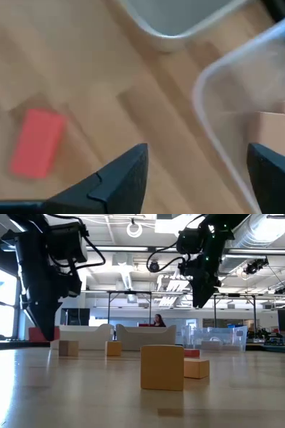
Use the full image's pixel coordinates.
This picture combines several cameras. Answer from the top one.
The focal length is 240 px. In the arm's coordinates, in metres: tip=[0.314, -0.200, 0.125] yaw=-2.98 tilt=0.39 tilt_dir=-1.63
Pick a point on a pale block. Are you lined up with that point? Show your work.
Pale block: pixel (282, 129)
Spot straight below the gripper: (175, 133)
Offset right in the image ≈ 0.106 m
Offset up in the image ≈ 0.005 m
Image right, in the arm's axes = (cos(yaw), sin(yaw)) = (cos(-2.98), sin(-2.98)) = (-0.987, -0.161)
Image up, in the arm's axes = (-sin(yaw), cos(yaw)) = (0.161, -0.987)
Move = offset right × image right + offset up × image up = 0.106 × (-0.987, -0.161) + 0.005 × (0.161, -0.987) = (-0.104, -0.022) m
Goal = tip + move = (0.314, -0.200) + (-0.104, -0.022) = (0.210, -0.222) m
Length of the move = √((-0.104)² + (-0.022)²) = 0.106 m
Lined up (within 0.02 m)? 0.106 ≥ 0.02, so no
